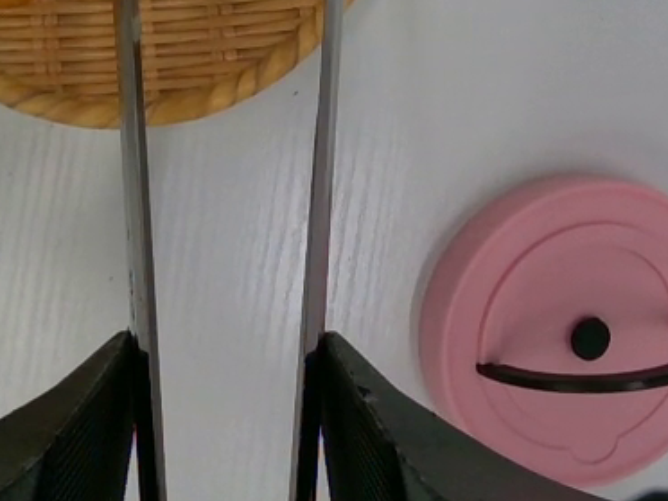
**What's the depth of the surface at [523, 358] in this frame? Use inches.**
It's 10.8 in away.

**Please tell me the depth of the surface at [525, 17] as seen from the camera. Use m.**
Somewhere near 0.270 m.

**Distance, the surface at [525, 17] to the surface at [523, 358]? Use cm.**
I'd say 12.7 cm.

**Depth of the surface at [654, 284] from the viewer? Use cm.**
The surface at [654, 284] sits about 28.3 cm away.

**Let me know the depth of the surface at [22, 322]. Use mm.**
It's 239 mm away.

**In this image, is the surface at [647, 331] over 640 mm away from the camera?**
Nope.

